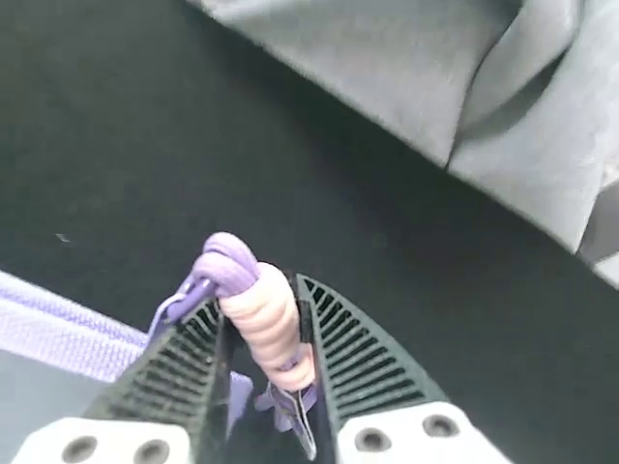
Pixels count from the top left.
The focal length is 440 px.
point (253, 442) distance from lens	19.9cm
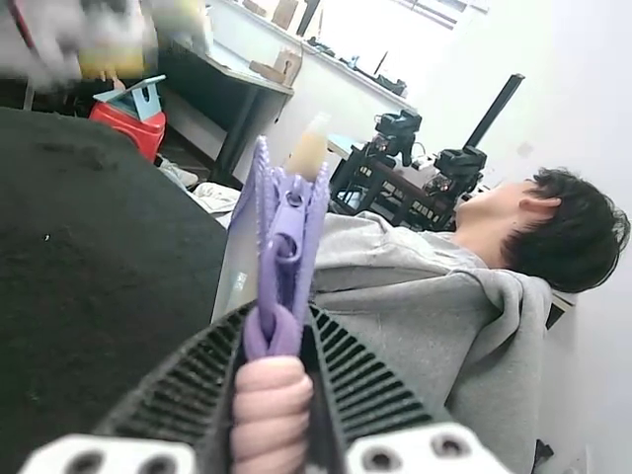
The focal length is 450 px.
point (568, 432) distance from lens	152.1cm
